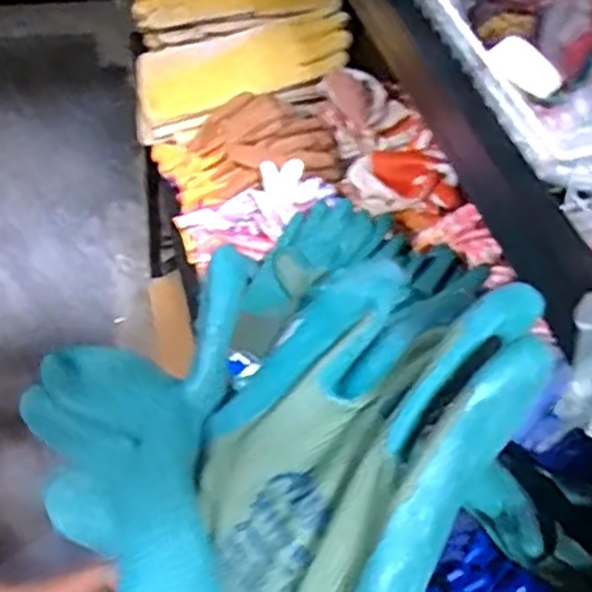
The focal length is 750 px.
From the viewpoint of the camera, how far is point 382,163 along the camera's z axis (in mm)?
1039

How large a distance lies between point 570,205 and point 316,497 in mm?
418

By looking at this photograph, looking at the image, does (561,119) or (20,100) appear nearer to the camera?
(561,119)

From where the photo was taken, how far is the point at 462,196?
985 mm

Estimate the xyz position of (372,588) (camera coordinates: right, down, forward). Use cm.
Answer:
(2.0, 7.6, 20.2)

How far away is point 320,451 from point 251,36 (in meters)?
1.087

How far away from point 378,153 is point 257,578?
0.876 meters

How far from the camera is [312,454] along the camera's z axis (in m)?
0.239

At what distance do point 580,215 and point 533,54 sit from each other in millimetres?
148

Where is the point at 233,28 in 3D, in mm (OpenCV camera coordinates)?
(-104, -447, 1212)

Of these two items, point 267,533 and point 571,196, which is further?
point 571,196

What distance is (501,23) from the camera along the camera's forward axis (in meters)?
0.633

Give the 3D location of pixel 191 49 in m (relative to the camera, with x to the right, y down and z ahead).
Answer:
(-0.175, -0.413, 1.215)

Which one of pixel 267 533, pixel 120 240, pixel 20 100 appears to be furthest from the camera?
pixel 20 100

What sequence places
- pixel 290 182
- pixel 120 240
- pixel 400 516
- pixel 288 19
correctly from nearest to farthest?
pixel 400 516
pixel 290 182
pixel 288 19
pixel 120 240

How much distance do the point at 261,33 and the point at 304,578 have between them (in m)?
1.114

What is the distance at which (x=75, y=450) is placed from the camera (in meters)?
0.287

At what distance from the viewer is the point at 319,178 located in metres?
1.023

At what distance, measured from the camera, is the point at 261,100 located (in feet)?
3.624

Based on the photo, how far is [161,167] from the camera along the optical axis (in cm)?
110.2

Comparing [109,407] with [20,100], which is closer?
[109,407]

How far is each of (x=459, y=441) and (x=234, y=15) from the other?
1.137 meters

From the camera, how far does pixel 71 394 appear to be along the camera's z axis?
296 millimetres
